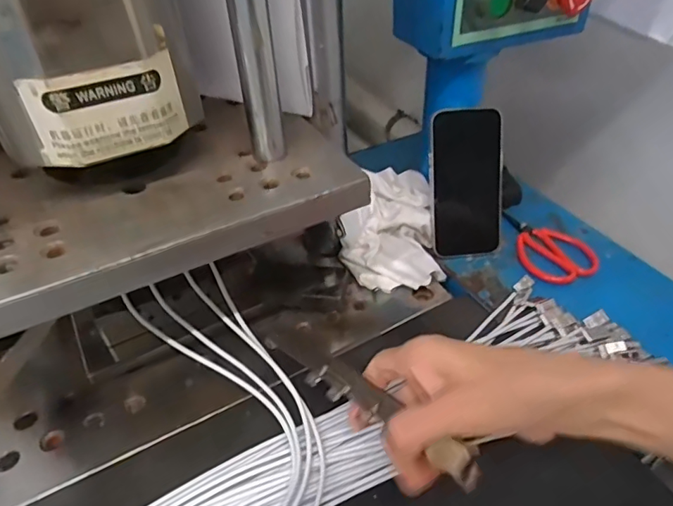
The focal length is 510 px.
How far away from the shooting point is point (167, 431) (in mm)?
394

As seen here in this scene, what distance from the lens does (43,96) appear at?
284mm

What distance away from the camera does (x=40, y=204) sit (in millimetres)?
340

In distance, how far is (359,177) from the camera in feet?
1.148

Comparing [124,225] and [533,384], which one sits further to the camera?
[124,225]

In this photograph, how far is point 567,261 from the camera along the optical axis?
508mm

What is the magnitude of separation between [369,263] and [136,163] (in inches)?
9.21

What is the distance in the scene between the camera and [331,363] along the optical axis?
360 mm

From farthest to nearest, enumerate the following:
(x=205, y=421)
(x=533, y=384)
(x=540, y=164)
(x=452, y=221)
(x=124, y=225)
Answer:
1. (x=540, y=164)
2. (x=452, y=221)
3. (x=205, y=421)
4. (x=124, y=225)
5. (x=533, y=384)

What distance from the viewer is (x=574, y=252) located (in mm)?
520

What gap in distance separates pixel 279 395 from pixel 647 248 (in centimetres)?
85.4

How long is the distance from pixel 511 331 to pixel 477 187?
15.5 centimetres

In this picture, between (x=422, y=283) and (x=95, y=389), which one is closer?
(x=95, y=389)

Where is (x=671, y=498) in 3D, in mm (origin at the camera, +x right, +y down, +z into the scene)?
(230, 168, 328)

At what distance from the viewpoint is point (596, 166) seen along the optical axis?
953 millimetres

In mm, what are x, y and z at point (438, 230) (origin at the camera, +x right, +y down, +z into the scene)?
(107, -23, 521)

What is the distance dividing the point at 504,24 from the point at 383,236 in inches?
8.92

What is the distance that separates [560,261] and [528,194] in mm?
127

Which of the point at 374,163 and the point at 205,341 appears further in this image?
the point at 374,163

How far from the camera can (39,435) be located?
400 millimetres

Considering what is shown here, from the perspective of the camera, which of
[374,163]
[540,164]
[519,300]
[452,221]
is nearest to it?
[519,300]

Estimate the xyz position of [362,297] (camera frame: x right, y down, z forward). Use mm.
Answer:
(26, 43, 494)

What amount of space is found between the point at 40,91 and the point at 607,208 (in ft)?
3.256
